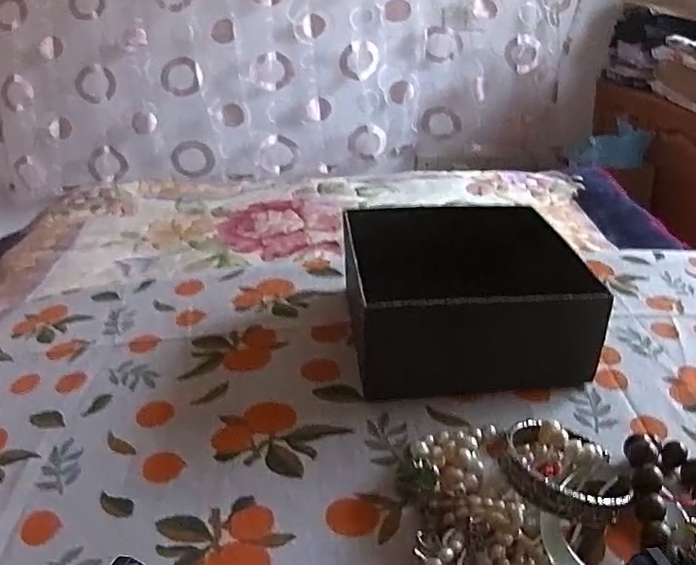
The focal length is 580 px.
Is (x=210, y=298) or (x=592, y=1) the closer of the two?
(x=210, y=298)

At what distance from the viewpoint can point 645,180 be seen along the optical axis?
1.83 metres

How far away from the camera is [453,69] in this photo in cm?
207.5

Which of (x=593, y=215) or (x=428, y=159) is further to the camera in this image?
(x=428, y=159)

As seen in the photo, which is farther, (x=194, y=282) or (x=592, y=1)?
(x=592, y=1)

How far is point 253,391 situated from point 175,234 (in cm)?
96.9

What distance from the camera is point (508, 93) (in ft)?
6.92

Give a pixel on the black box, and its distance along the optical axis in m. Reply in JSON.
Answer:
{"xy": [476, 311], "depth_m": 0.263}

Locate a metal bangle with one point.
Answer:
[565, 486]

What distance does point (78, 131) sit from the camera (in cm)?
197.6

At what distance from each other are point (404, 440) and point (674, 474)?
132 millimetres

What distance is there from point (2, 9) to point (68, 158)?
0.67 meters

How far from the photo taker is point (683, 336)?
336 mm

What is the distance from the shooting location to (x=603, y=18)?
200.7 cm

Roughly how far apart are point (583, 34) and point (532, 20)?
0.767 ft

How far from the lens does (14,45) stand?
178.1 cm

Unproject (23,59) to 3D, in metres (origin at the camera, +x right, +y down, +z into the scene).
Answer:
(-1.193, -0.880, 1.812)

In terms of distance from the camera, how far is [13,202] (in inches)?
79.84

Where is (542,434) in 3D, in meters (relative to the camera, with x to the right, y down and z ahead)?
(0.081, 0.062, 0.227)
